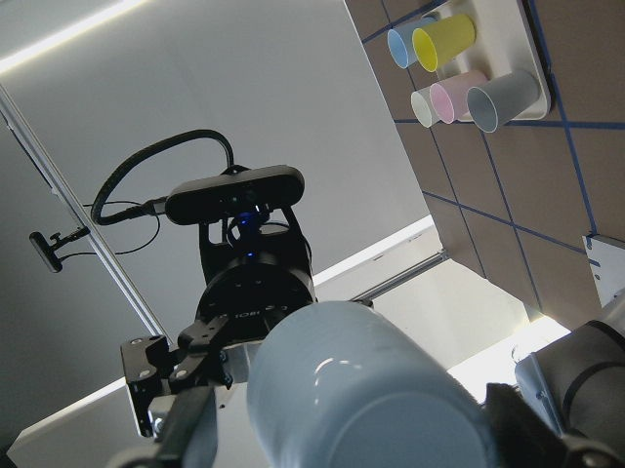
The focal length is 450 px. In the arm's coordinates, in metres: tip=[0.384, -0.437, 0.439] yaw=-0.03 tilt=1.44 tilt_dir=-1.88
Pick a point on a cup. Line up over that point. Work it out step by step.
Cup: at (362, 400)
Where the gripper would land: (348, 398)
Gap right in the image ~ -0.002 m
Gap up in the image ~ 0.033 m
Image right, in the arm's axes = (cos(yaw), sin(yaw)) = (cos(-0.03), sin(-0.03)) = (1.000, -0.030)
Image up, in the arm's axes = (-sin(yaw), cos(yaw)) = (0.030, 1.000)
Move = gap right * image right + gap up * image up = -0.002 * (1.000, -0.030) + 0.033 * (0.030, 1.000) = (-0.001, 0.033) m
Goal = tip + move = (0.384, -0.437) + (-0.001, 0.033) = (0.383, -0.404) m
Distance to move = sqrt((-0.001)**2 + 0.033**2) = 0.033 m
Lined up to begin with (within 0.02 m)? 0.033 >= 0.02, so no
